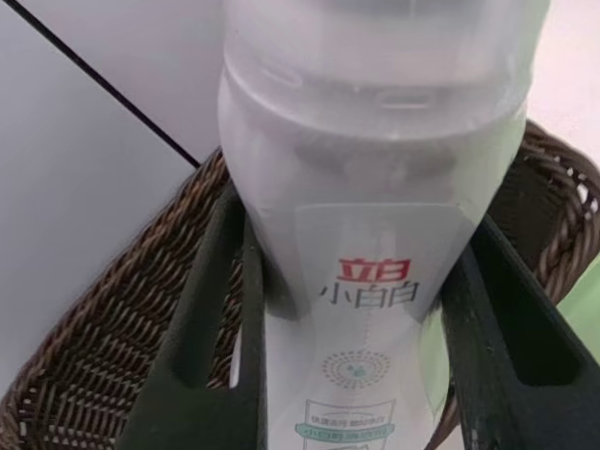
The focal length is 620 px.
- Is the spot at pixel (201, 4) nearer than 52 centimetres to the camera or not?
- yep
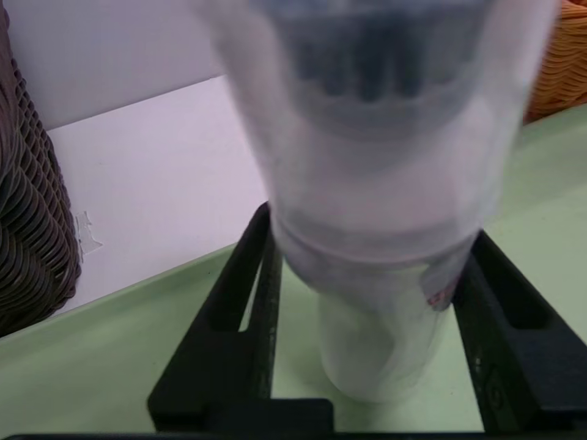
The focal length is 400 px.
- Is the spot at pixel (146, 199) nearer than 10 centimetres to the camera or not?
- nope
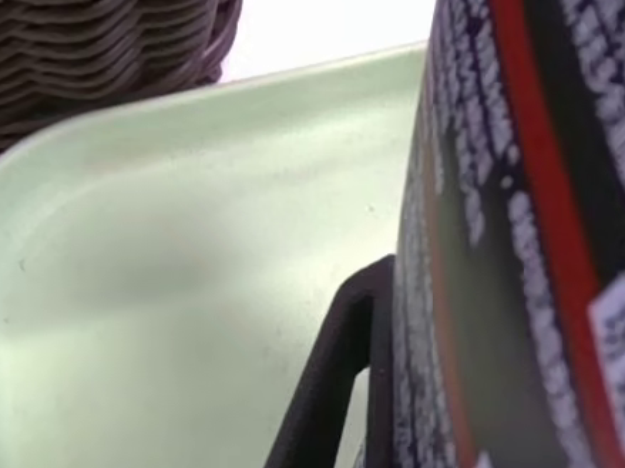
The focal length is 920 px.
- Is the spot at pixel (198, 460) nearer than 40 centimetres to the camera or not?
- yep
